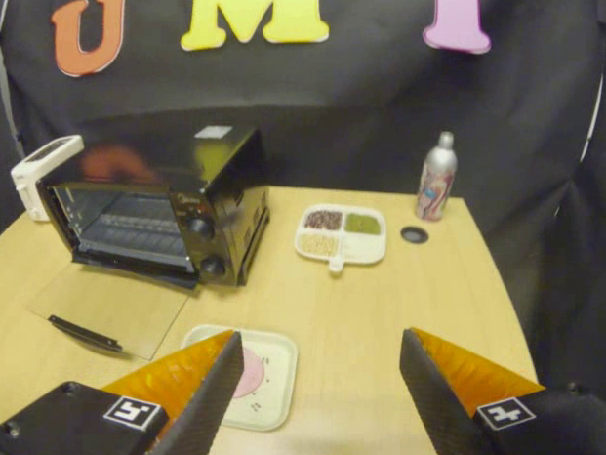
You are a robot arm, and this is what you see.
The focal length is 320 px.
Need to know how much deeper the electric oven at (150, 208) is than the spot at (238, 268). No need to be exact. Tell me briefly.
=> 13 cm, approximately.
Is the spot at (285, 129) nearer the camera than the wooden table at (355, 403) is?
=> no
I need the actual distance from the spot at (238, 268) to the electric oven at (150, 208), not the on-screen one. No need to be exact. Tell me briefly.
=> Looks like 28 cm.
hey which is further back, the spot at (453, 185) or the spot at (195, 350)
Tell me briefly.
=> Farther: the spot at (453, 185)
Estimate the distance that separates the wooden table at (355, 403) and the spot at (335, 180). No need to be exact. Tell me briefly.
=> I'd say 60 cm.
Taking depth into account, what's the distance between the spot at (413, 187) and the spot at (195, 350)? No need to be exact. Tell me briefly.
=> ~75 cm
